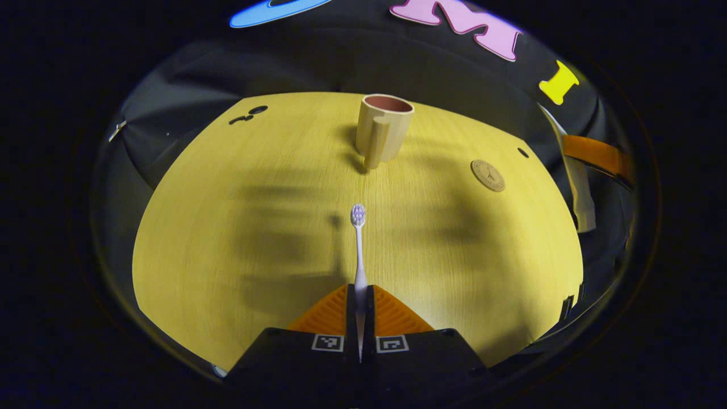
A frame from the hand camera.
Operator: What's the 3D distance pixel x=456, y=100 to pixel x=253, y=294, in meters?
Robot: Straight line: 0.649 m.
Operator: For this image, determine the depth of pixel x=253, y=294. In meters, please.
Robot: Roughly 0.153 m.
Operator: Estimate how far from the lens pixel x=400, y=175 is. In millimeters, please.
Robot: About 268 mm from the camera.
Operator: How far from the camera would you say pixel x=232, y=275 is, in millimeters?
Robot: 159 mm from the camera.
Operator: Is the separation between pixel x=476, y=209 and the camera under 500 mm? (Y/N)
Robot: Y.
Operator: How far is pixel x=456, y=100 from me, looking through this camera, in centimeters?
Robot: It's 38.5 cm away.
